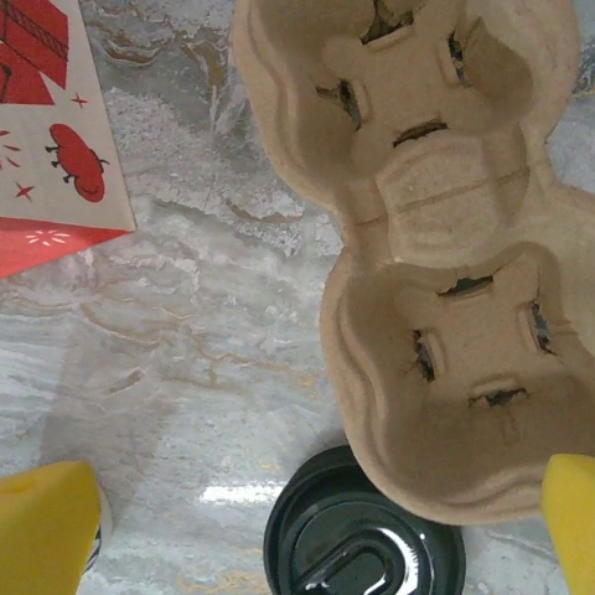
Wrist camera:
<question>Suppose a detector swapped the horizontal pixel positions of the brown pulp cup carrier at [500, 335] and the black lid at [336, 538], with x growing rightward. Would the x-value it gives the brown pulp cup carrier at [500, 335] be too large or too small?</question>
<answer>Too small.</answer>
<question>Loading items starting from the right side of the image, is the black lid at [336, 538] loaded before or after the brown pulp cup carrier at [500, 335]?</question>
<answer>After.</answer>
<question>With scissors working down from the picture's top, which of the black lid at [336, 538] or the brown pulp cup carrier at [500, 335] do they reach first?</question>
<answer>The brown pulp cup carrier.</answer>
